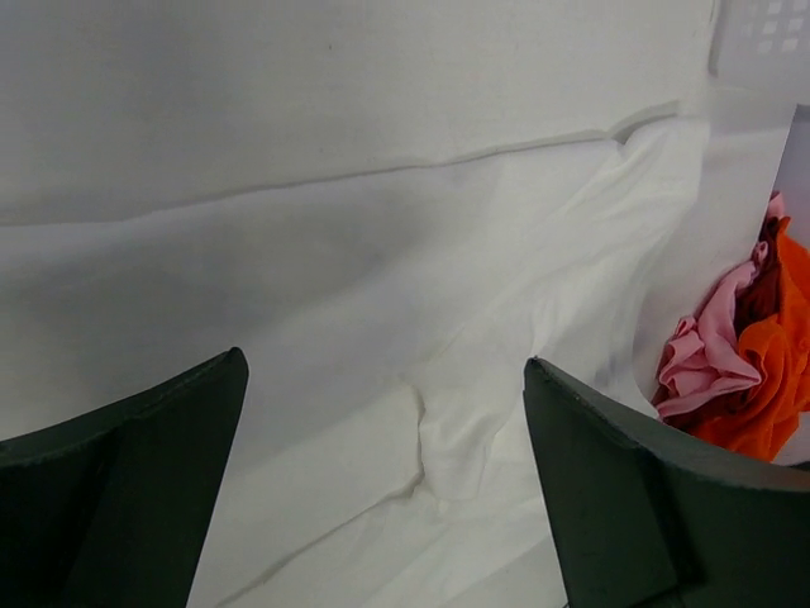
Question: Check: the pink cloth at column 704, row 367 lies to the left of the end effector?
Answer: No

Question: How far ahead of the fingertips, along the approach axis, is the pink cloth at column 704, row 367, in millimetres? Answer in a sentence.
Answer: The forward offset of the pink cloth at column 704, row 367 from the gripper's fingertips along the gripper's pointing direction is 166 mm.

